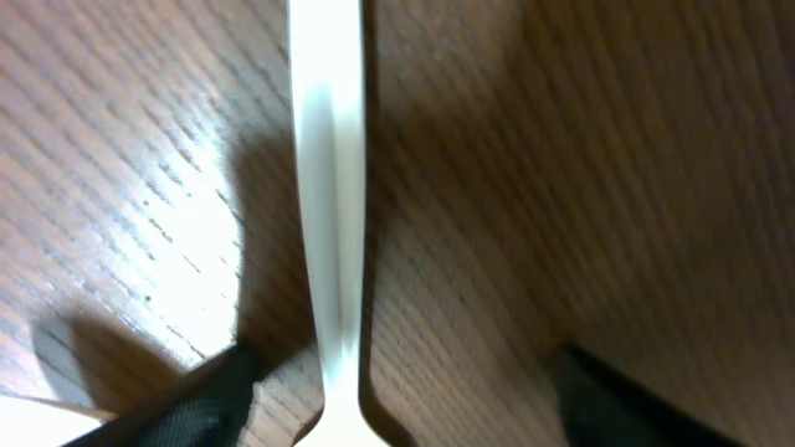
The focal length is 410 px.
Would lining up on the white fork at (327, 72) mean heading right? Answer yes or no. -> no
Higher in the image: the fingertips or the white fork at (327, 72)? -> the white fork at (327, 72)
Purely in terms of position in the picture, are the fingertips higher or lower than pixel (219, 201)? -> lower
